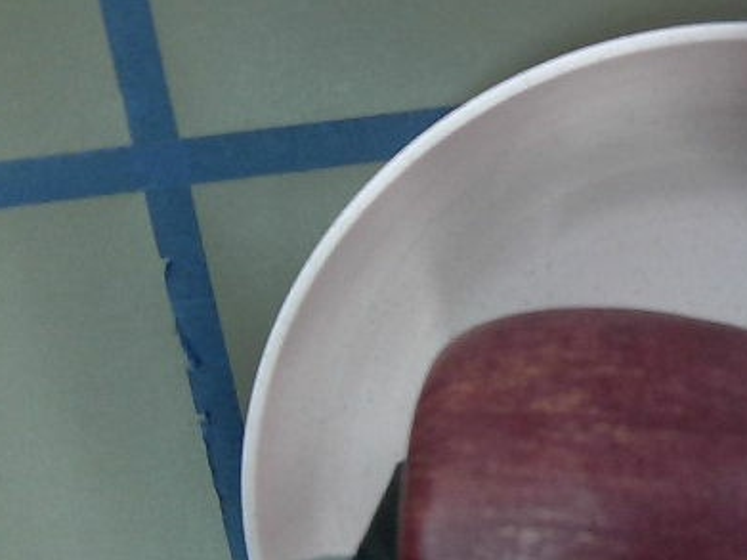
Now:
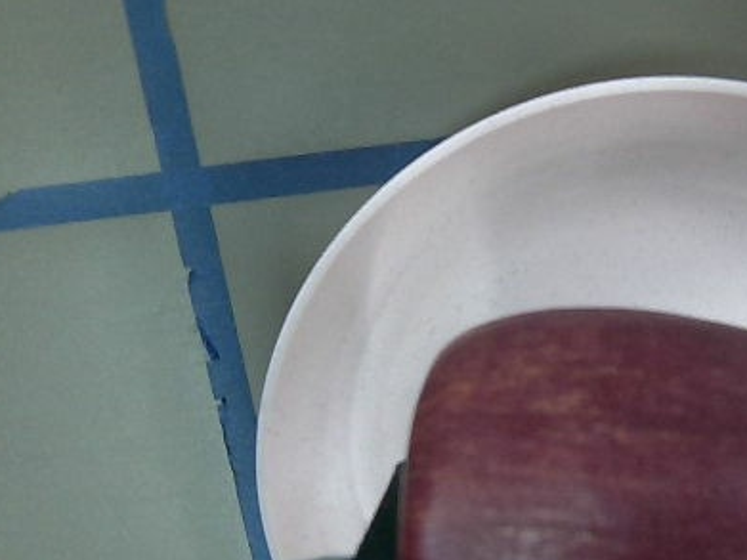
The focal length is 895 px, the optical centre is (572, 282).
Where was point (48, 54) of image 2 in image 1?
[0, 6]
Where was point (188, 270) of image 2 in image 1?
[165, 261]
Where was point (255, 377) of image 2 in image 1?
[242, 383]
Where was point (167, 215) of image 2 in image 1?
[139, 196]
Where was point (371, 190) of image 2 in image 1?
[375, 168]
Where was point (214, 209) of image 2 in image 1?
[195, 189]
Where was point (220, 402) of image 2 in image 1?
[203, 416]
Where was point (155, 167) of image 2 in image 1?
[126, 140]
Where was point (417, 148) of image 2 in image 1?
[431, 116]
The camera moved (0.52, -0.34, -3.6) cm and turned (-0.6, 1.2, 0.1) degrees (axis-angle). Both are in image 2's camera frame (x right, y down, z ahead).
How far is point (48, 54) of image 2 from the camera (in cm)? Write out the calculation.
Same point in image 1: (0, 6)
Lens distortion: small
With the camera's turn undone = (0, 6) rotated by (0.6, -1.2, -0.1) degrees = (-29, -7)
Parallax in x = -29 - 48 = -77 px
Pixels from centre = -29 - 572 = -601 px
Depth = (focal length * move right - pixels from centre * move ahead) / parallax = (895 * 0.52 - (-601) * (-3.6)) / (-77) = (465.4 - 2163.6) / (-77) = -1698.2 / (-77) = 22.1 cm
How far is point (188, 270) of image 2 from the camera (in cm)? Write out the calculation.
Same point in image 1: (165, 261)
Lens distortion: small
With the camera's turn undone = (165, 261) rotated by (0.6, -1.2, -0.1) degrees = (142, 252)
Parallax in x = 142 - 188 = -46 px
Pixels from centre = 142 - 572 = -430 px
Depth = (focal length * move right - pixels from centre * move ahead) / parallax = (895 * 0.52 - (-430) * (-3.6)) / (-46) = (465.4 - 1548) / (-46) = -1082.6 / (-46) = 23.5 cm
